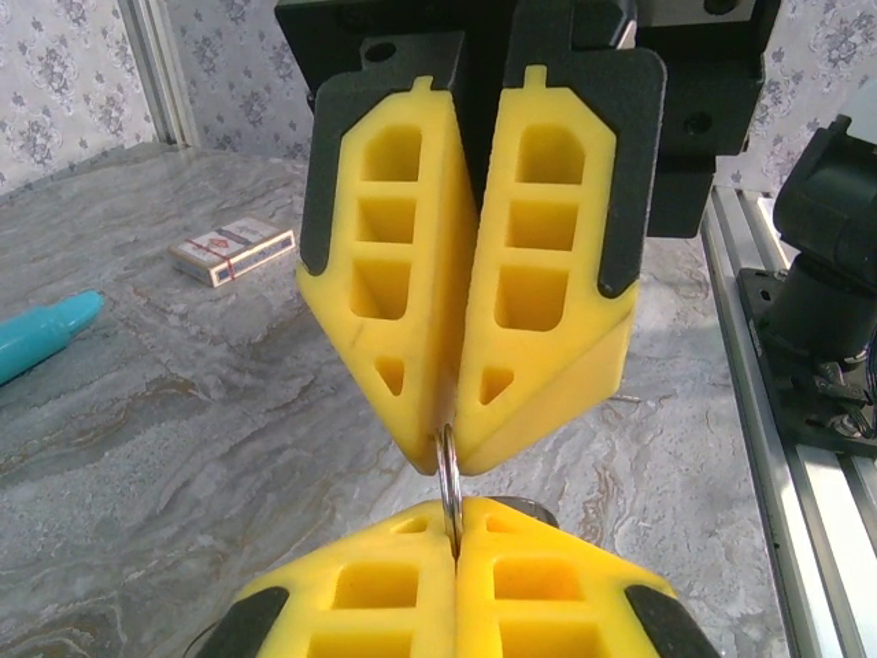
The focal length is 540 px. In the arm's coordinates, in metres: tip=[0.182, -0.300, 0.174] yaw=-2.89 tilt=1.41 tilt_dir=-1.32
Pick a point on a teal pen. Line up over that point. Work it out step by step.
Teal pen: pixel (41, 332)
Where the gripper would land: (452, 532)
Error right in the picture ≈ -0.268 m
Error up in the picture ≈ 0.226 m
Picture right, in the arm's axes = (cos(yaw), sin(yaw)) = (cos(-2.89), sin(-2.89)) = (-0.969, -0.249)
Picture up, in the arm's axes = (-sin(yaw), cos(yaw)) = (0.249, -0.969)
Move = error right × picture right + error up × picture up = -0.268 × (-0.969, -0.249) + 0.226 × (0.249, -0.969) = (0.316, -0.152) m
Goal = tip + move = (0.182, -0.300) + (0.316, -0.152) = (0.498, -0.452) m
Length of the move = √(0.316² + (-0.152)²) = 0.351 m
Already lined up (within 0.02 m)? 0.351 ≥ 0.02, so no
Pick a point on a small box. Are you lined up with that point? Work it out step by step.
Small box: pixel (226, 252)
Where the gripper would land: (452, 532)
Error right in the picture ≈ -0.186 m
Error up in the picture ≈ 0.344 m
Picture right, in the arm's axes = (cos(yaw), sin(yaw)) = (cos(-2.89), sin(-2.89)) = (-0.969, -0.249)
Picture up, in the arm's axes = (-sin(yaw), cos(yaw)) = (0.249, -0.969)
Move = error right × picture right + error up × picture up = -0.186 × (-0.969, -0.249) + 0.344 × (0.249, -0.969) = (0.266, -0.287) m
Goal = tip + move = (0.182, -0.300) + (0.266, -0.287) = (0.448, -0.587) m
Length of the move = √(0.266² + (-0.287)²) = 0.391 m
Lined up (within 0.02 m)? 0.391 ≥ 0.02, so no
